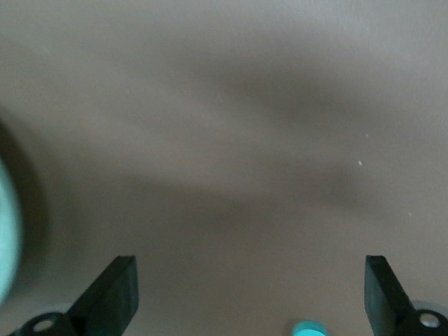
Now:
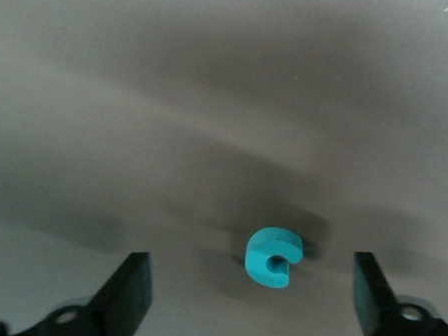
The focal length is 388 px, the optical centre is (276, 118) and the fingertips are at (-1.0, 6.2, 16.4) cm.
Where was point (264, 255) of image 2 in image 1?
out of view
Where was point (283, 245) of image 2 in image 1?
[316, 333]
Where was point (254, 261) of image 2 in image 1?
out of view
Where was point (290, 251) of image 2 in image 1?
out of view
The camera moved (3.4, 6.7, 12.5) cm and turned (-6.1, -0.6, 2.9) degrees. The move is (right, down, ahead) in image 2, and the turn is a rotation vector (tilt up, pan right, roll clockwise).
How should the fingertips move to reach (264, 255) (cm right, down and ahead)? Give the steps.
Match in image 1: out of view, so can't triangulate
Depth by eye ≈ 15.6 cm
Right of the camera = (x - centre x) × depth / focal length = (264 - 276) × 15.6 / 388 = -0.5 cm
Down from the camera = (y - centre y) × depth / focal length = (255 - 118) × 15.6 / 388 = 5.5 cm
Offset = (right, down, depth) - fingertips = (-0.5, 5.5, 15.6) - (-1.0, 6.2, 16.4) = (0.5, -0.7, -0.8) cm
If I closed now, would that point be between the fingertips? yes
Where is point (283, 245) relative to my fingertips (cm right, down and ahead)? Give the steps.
Match in image 1: (316, 333)
Lens distortion: small
Without the rotation = (316, 333) rotated by (6.1, 0.6, -2.9) degrees = (327, 280)
Shift in x = 327 - 283 = 44 px
Pixels from centre = 327 - 276 = 51 px
Depth = (focal length × move right - pixels from centre × move ahead) / shift = (388 × 3.4 - 51 × 12.5) / 44 = (1319.2 - 637.5) / 44 = 681.7 / 44 = 15.5 cm
Right of the camera = (x - centre x) × depth / focal length = (283 - 276) × 15.5 / 388 = 0.3 cm
Down from the camera = (y - centre y) × depth / focal length = (245 - 118) × 15.5 / 388 = 5.1 cm
Offset = (right, down, depth) - fingertips = (0.3, 5.1, 15.5) - (-1.0, 6.2, 16.4) = (1.3, -1.1, -0.9) cm
If I closed now, would that point be between the fingertips? maybe
